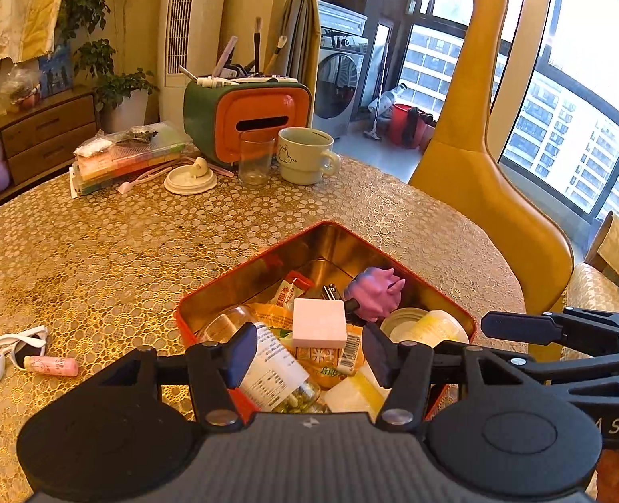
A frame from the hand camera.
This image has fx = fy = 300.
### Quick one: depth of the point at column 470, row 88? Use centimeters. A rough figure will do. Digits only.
71

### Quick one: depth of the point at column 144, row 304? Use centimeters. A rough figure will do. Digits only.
26

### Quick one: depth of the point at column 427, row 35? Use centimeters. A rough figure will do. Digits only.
207

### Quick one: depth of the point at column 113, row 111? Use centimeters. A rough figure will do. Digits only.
114

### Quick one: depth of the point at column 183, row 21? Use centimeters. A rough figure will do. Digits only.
109

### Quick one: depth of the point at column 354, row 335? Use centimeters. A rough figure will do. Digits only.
24

